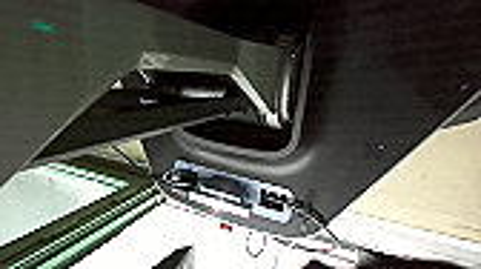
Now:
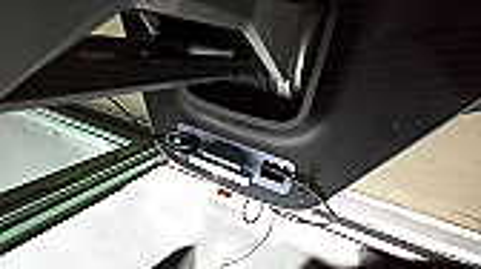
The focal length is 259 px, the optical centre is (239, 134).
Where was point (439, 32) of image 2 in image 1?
[406, 59]
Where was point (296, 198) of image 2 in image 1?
[297, 226]
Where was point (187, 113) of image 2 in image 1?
[184, 150]
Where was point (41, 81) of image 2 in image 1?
[58, 138]
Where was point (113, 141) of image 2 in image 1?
[109, 184]
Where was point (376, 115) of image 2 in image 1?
[362, 138]
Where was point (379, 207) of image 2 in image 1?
[381, 227]
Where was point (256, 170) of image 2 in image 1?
[256, 201]
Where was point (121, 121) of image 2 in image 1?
[119, 164]
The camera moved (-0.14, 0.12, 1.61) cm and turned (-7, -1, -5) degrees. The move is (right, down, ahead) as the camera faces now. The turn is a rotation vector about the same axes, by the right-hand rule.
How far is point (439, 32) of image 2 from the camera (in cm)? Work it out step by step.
In image 1: (406, 59)
Lens distortion: small
With the camera's turn undone = (406, 59) rotated by (7, 1, 5) degrees = (427, 38)
Disparity in x = 427 − 439 = -12 px
Pixels from centre = 427 − 239 = 188 px
Depth = (focal length × move right − pixels from centre × move ahead) ÷ disparity = (259 × (-0.14) − 188 × 1.61) ÷ (-12) = (-36.26 − 302.68) ÷ (-12) = -338.94 ÷ (-12) = 28.2 cm
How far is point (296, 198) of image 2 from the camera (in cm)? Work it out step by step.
In image 1: (297, 226)
Lens distortion: small
With the camera's turn undone = (297, 226) rotated by (7, 1, 5) degrees = (293, 197)
Disparity in x = 293 − 296 = -3 px, too small to triangulate
Estimated depth ≈ 41.9 cm
